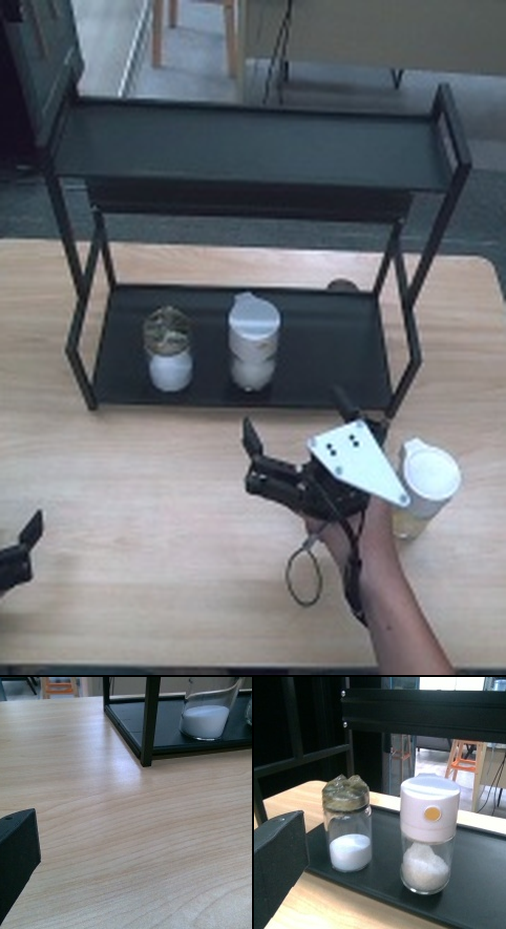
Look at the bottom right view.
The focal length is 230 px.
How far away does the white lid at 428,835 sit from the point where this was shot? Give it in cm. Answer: 21.9cm
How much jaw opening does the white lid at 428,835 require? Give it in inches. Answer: 2.1in
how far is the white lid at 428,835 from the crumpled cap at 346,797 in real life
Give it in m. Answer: 0.101m
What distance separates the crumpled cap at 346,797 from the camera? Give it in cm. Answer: 25.5cm
